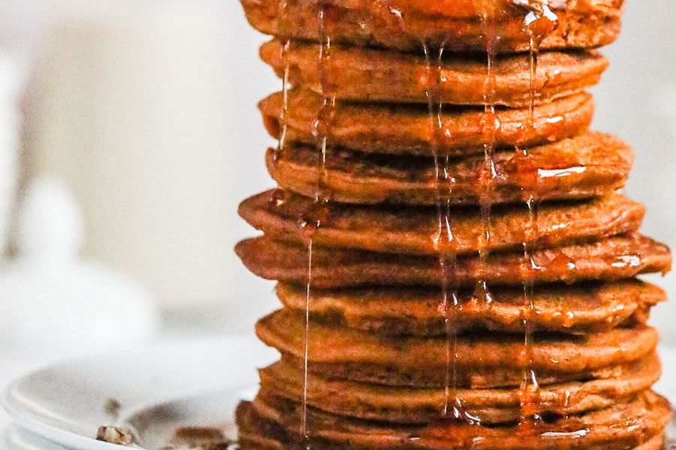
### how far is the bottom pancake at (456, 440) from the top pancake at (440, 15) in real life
~101 mm

